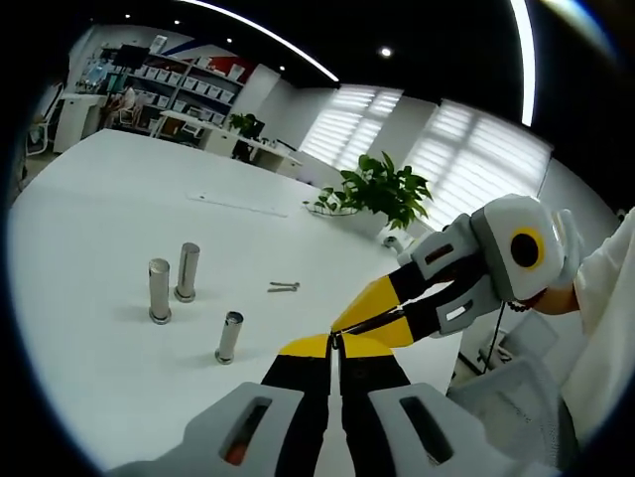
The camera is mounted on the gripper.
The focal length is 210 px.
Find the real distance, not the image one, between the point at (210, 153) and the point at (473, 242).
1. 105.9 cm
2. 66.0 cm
1

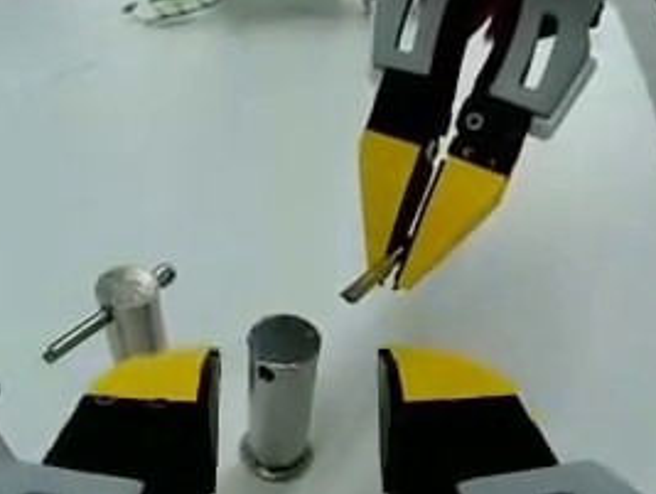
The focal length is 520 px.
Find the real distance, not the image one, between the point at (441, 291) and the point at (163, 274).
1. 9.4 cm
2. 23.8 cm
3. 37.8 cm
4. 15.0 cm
4

